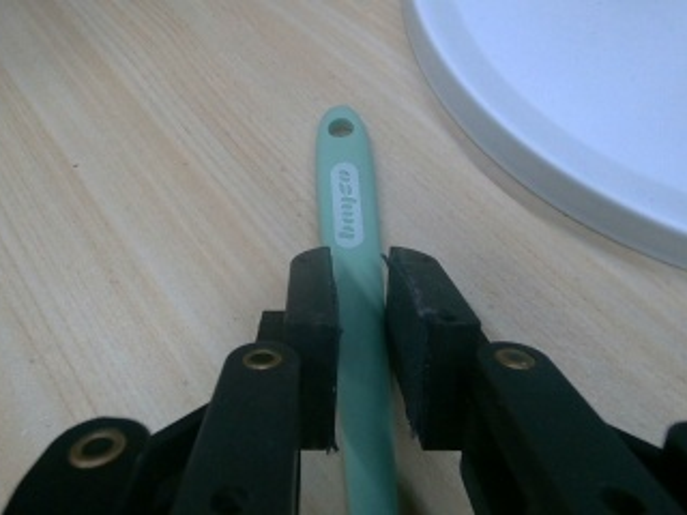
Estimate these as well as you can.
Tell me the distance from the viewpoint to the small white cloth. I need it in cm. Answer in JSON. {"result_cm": null}
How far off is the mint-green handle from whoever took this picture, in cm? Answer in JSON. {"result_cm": 10.1}
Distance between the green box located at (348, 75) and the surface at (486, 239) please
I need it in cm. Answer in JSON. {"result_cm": null}
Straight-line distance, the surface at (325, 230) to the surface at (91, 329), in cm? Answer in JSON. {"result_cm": 6.7}
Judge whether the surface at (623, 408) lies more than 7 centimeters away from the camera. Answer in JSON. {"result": true}
